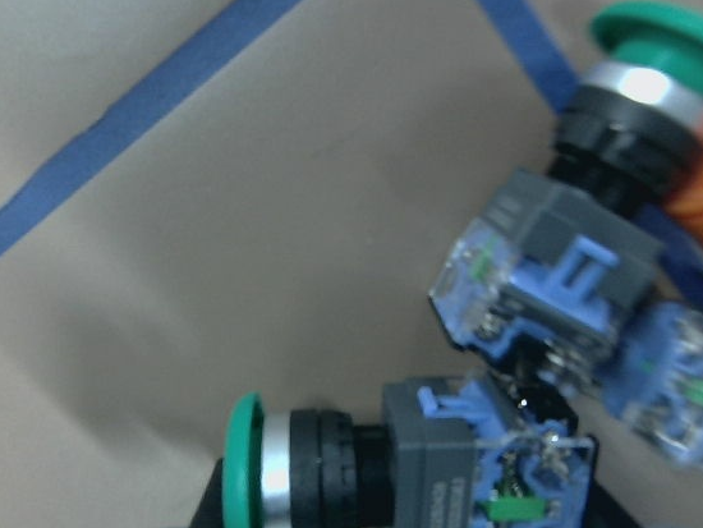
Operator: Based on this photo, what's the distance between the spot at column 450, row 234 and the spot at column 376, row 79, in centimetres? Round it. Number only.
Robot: 4
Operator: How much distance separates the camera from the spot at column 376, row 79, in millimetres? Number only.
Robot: 150
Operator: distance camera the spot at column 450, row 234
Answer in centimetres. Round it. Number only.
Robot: 16
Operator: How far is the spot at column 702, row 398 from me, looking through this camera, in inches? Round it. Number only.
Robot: 5
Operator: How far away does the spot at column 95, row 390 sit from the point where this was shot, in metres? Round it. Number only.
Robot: 0.16
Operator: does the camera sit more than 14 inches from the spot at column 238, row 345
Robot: no
